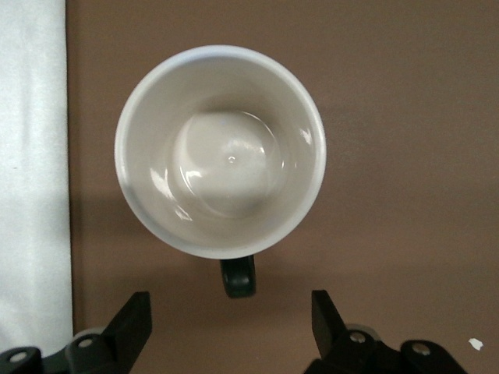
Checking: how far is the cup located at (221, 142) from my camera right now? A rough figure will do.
0.22 meters
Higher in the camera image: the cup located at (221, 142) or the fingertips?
the cup located at (221, 142)
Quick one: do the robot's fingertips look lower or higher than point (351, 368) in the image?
higher
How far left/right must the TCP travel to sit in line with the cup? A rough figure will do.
0.01 meters to the left
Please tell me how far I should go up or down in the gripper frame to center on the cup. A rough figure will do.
0.09 meters up
